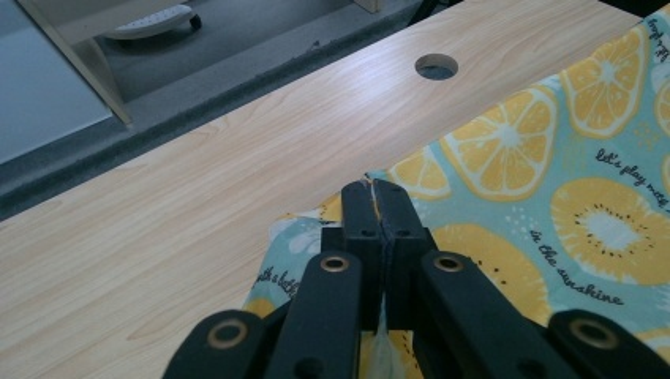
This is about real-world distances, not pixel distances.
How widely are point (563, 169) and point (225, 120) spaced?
12.68 inches

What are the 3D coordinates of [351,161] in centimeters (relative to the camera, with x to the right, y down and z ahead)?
(1.6, -2.7, 33.3)

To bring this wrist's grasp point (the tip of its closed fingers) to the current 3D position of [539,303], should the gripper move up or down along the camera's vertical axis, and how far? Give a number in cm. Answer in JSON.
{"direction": "down", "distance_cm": 5.9}

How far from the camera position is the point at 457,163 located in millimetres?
184

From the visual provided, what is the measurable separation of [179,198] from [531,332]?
1.081ft

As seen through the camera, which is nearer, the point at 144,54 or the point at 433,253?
the point at 433,253

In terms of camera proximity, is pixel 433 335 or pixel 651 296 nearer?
pixel 433 335

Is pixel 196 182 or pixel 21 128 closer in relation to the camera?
pixel 196 182

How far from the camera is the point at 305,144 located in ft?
1.15

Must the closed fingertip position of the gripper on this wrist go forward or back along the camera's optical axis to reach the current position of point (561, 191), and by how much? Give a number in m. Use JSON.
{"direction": "forward", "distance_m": 0.102}

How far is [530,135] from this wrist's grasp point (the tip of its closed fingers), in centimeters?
14.2

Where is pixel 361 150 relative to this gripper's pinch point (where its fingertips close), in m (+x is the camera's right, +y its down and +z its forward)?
(0.016, -0.046, 0.226)

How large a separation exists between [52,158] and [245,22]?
957mm

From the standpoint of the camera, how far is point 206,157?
35.5 centimetres

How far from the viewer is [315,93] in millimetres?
393

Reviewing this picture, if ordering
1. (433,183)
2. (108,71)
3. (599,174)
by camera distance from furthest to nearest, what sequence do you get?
(108,71), (599,174), (433,183)

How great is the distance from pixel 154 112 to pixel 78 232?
1124 mm

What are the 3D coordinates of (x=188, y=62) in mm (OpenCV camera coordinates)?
(-622, -541, 1449)

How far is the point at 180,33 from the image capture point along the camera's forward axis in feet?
5.17

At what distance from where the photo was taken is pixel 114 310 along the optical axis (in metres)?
0.27

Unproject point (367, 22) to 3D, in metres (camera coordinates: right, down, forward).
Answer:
(0.140, -0.730, 1.494)

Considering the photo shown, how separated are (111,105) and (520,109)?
1347 millimetres

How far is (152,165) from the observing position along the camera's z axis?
1.167 ft

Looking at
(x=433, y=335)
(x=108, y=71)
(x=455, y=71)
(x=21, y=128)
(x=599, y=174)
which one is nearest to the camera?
(x=433, y=335)

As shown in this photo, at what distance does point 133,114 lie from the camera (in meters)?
1.30

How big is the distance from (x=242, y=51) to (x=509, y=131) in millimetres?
1463

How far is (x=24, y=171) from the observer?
44.94 inches
